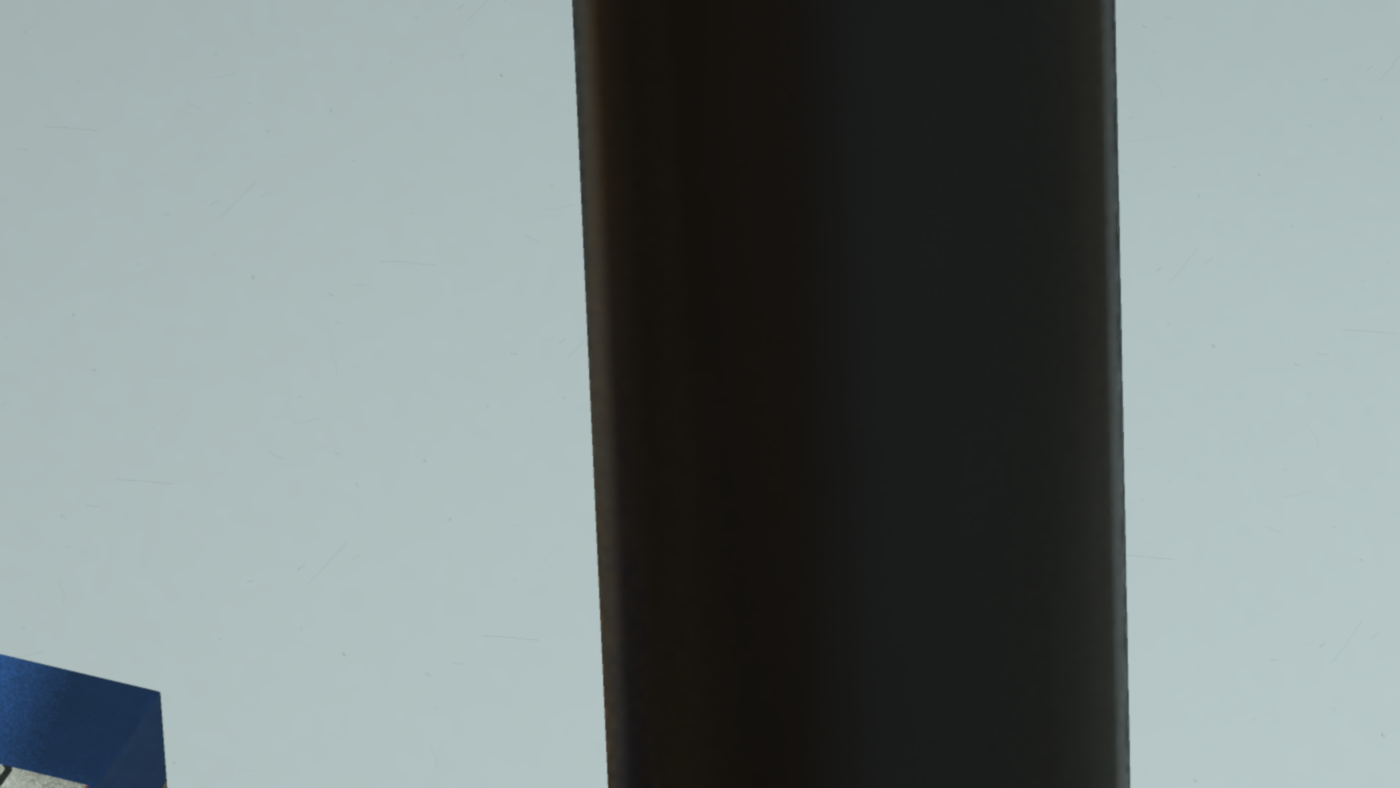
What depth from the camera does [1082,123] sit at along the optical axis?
2.780 feet

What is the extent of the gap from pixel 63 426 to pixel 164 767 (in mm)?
1494

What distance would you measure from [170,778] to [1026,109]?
61.17 inches

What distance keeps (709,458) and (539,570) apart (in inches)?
63.44

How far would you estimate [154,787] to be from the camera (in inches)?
41.11

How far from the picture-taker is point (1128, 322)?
2582 mm

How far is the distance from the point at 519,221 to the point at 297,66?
14.8 cm

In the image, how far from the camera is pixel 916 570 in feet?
2.783

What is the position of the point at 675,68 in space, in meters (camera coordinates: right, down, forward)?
(-0.003, -0.042, 0.835)

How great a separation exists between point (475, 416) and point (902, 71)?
67.40 inches

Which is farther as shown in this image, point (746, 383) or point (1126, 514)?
point (1126, 514)

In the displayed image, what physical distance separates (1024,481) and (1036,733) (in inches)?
1.39

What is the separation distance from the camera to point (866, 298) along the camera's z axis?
83.7 cm

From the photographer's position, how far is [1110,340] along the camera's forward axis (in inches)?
34.05

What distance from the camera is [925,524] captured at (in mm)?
846

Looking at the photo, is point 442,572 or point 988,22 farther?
point 442,572

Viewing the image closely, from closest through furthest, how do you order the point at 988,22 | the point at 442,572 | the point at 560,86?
the point at 988,22 < the point at 442,572 < the point at 560,86

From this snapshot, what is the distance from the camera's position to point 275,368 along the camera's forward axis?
2.561 meters

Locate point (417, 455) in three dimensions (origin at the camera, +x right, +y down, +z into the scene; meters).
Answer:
(-0.109, 0.024, 2.516)

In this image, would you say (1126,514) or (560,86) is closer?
(1126,514)

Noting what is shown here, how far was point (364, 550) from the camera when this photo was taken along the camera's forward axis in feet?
8.099

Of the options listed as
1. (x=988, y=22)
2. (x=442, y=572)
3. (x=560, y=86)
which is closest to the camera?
(x=988, y=22)

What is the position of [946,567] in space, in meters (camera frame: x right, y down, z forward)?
(0.032, 0.023, 0.849)
